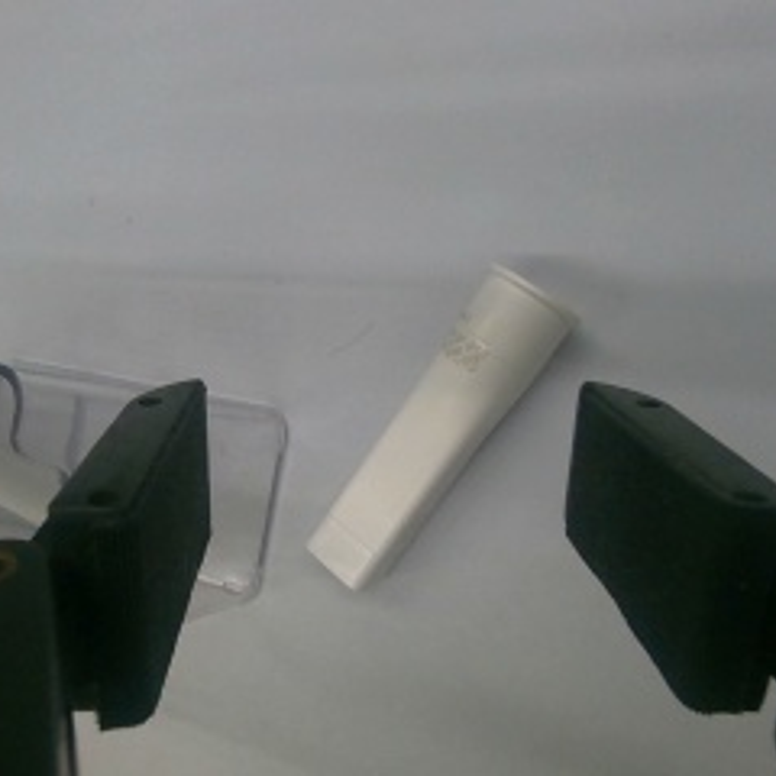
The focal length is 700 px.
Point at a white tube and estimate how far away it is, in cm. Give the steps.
Position in the image: (444, 425)
Edge pixels: (344, 580), (540, 288)
Size in pixels = √((540 − 344)² + (580 − 288)²) = 352 px
Physical size ≈ 8.7 cm
Distance from the camera = focal length × physical size / size in pixels = 700 × 8.7 / 352 = 17.3 cm
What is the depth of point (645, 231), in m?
0.18
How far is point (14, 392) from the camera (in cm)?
26.1
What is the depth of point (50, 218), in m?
0.26
